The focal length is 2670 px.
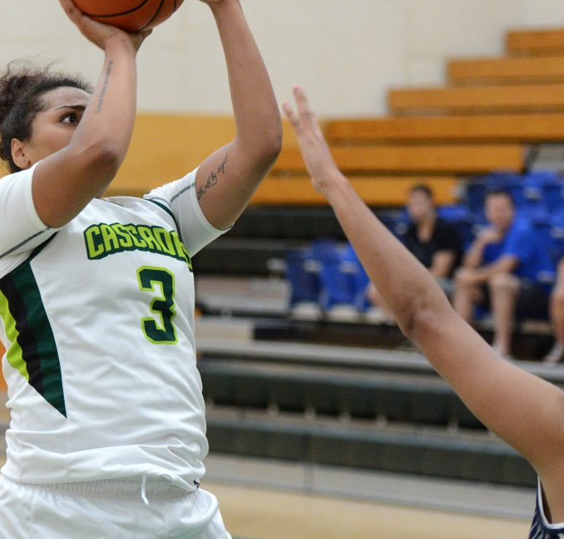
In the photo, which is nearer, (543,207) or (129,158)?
(543,207)

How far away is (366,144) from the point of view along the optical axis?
2362 cm

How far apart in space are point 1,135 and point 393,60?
19911 mm

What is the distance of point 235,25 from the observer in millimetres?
4788

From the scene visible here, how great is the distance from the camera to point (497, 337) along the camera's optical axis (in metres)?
16.6

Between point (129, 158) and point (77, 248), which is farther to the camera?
point (129, 158)

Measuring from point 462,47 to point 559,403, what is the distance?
21.5 meters

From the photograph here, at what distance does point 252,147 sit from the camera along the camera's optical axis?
15.6ft

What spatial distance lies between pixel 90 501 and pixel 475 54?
2101 cm

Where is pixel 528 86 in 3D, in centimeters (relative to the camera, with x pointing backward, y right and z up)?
(-2313, 214, 158)

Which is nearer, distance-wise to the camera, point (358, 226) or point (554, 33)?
point (358, 226)

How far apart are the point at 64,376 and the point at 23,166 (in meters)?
0.53

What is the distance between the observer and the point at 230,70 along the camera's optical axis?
4.79 m

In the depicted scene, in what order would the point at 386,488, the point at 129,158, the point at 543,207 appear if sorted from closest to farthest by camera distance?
1. the point at 386,488
2. the point at 543,207
3. the point at 129,158

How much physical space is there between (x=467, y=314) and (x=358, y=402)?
965mm

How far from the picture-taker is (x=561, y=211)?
18.5 m

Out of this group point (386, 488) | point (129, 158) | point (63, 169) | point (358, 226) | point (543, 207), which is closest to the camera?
point (358, 226)

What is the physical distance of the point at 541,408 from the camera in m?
3.43

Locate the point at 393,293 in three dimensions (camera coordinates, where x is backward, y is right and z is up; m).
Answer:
(-3.46, 0.14, -0.03)

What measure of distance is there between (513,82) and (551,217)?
5.90m

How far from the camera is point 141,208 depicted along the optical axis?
462 cm

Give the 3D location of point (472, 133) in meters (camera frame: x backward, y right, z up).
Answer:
(-22.68, 1.61, 1.15)

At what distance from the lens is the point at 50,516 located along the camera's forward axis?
13.7ft
